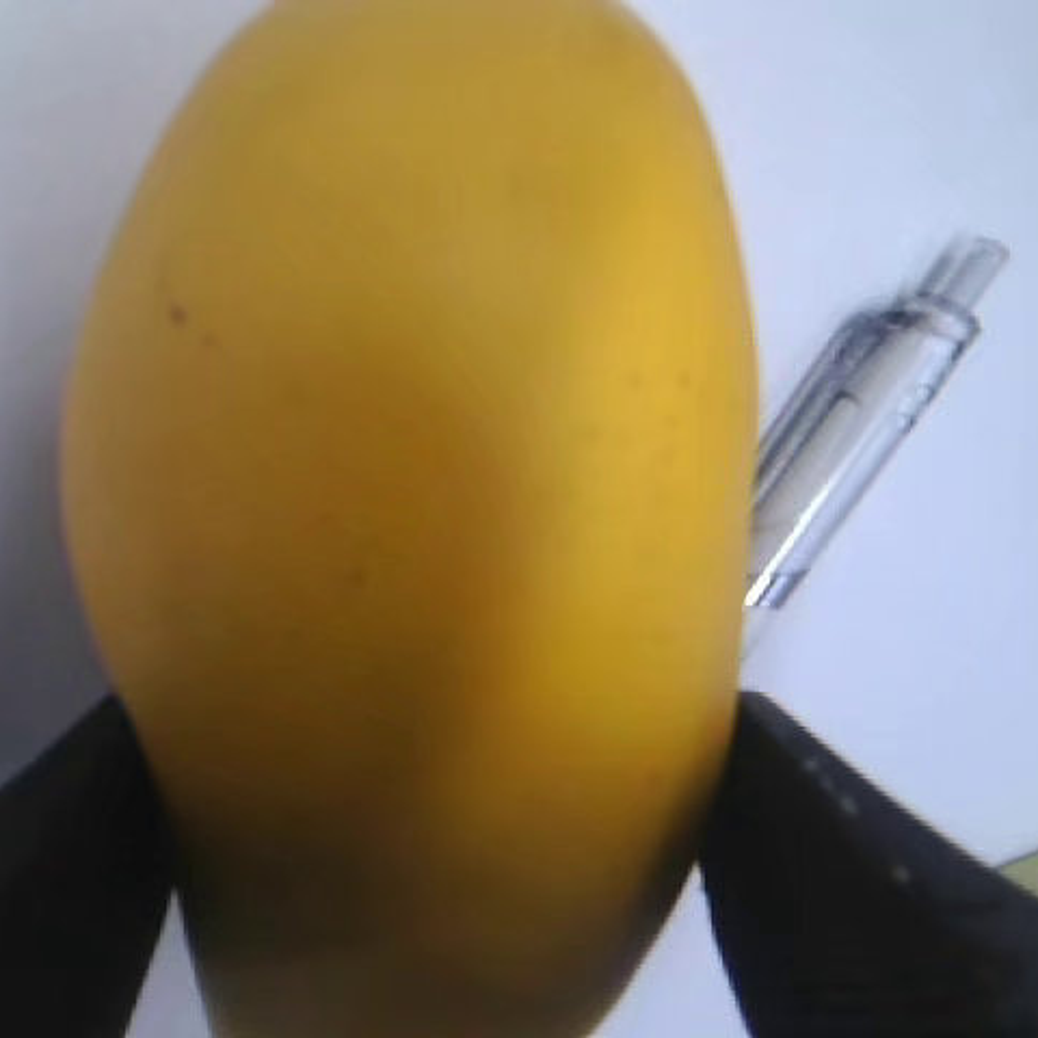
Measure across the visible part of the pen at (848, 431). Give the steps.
Physical size ≈ 1.5 cm
Edge pixels: (795, 392), (887, 460)
Size in the image = sqrt((887 - 795)^2 + (460 - 392)^2) = 114 px
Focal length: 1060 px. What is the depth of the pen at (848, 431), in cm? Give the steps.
Distance from the camera = focal length * physical size / size in the image = 1060 * 1.5 / 114 = 13.9 cm
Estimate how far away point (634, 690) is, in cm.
8.0
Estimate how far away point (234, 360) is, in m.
0.07
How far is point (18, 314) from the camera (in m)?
0.11
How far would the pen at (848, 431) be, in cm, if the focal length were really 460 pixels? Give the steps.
Distance from the camera = focal length * physical size / size in the image = 460 * 1.5 / 114 = 6.1 cm
